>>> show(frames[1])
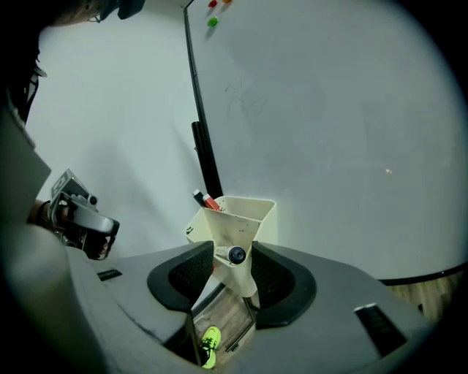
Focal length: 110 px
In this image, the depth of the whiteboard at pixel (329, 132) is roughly 9 centimetres.
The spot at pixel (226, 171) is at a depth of 20 centimetres.
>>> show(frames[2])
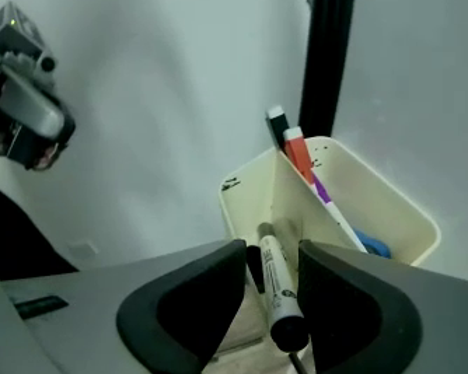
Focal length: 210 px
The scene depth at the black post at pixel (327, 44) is 12 centimetres.
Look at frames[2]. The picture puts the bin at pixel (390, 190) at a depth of 12 centimetres.
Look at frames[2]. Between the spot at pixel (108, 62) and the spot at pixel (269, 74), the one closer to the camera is the spot at pixel (108, 62).
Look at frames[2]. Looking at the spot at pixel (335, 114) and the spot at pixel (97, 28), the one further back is the spot at pixel (97, 28).
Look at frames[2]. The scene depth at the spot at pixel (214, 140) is 64 centimetres.
